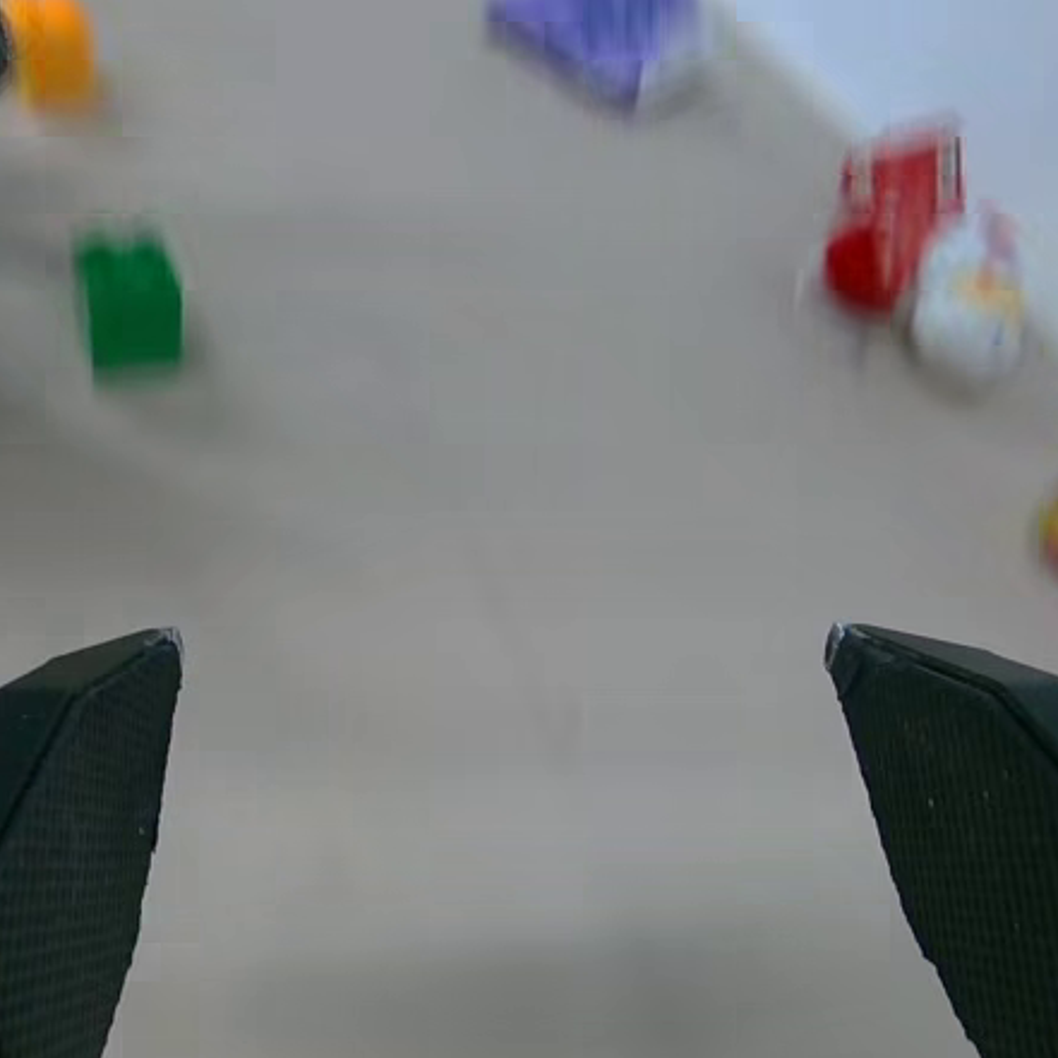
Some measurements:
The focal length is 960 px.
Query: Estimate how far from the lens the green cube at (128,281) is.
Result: 0.307m.
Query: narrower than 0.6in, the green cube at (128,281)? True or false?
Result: False.
